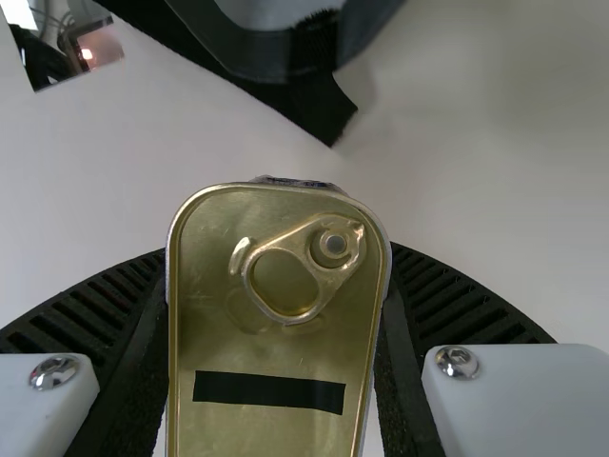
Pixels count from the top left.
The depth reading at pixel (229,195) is 9.1cm.
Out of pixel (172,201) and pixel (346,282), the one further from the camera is pixel (172,201).
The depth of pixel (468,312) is 8.2cm.
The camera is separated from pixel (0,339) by 7.1cm.
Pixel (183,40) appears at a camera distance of 21.3cm.
